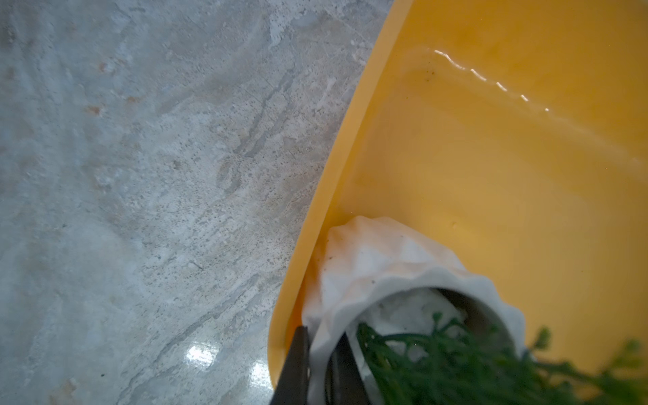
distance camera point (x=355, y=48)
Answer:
Looks like 17.3 cm.
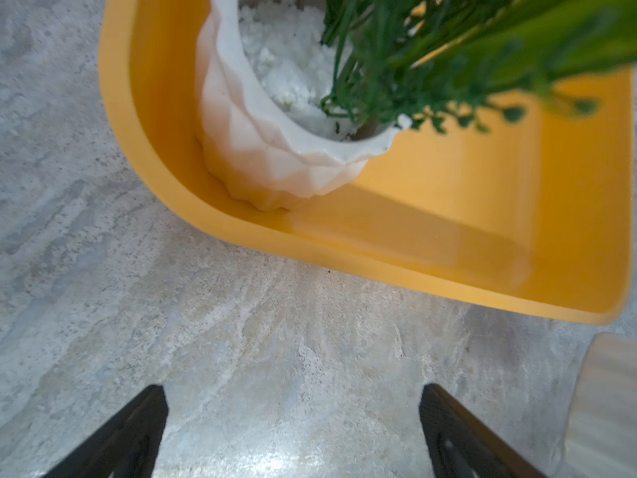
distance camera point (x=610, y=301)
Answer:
Looks like 21.9 cm.
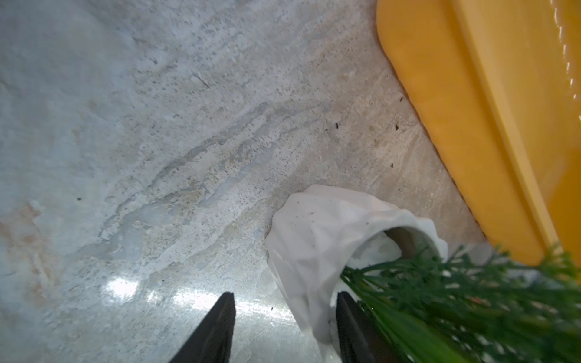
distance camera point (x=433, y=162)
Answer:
Looks like 20.5 cm.
